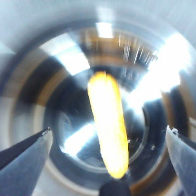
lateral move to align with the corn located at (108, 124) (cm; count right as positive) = -0.5
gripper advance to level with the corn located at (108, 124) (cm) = 9.1
